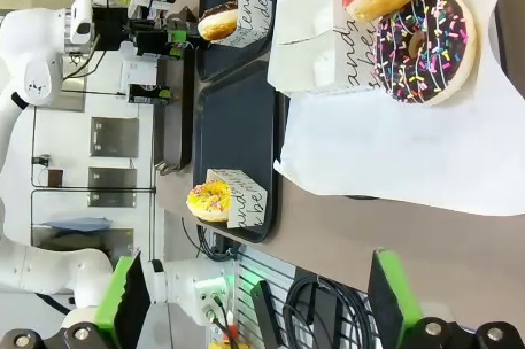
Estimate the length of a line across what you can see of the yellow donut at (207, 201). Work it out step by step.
Real size ≈ 5.8 cm
Edges: (207, 181), (207, 220)
Apparent size = 220 − 181 = 39 px
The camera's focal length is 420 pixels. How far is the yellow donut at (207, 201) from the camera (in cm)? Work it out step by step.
Distance = focal length × real size / apparent size = 420 × 5.8 / 39 = 62.5 cm
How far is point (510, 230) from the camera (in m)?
0.250
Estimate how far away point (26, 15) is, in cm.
64.9
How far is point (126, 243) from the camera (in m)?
4.286
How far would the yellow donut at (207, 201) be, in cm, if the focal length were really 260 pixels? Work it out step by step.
Distance = focal length × real size / apparent size = 260 × 5.8 / 39 = 38.7 cm
